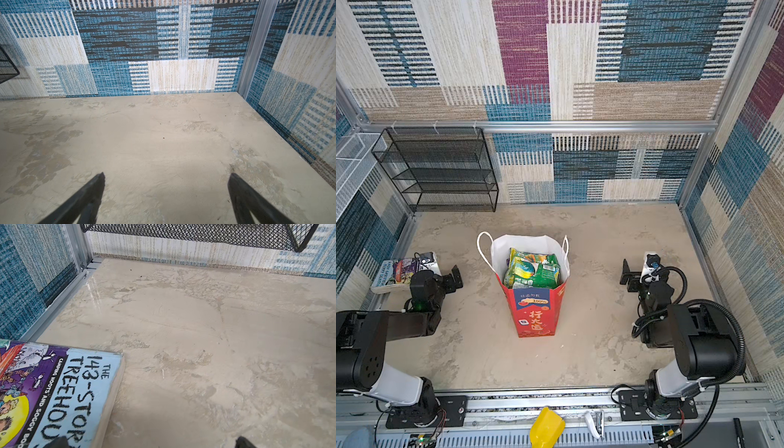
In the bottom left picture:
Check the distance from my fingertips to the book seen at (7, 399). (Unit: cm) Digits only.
14.8

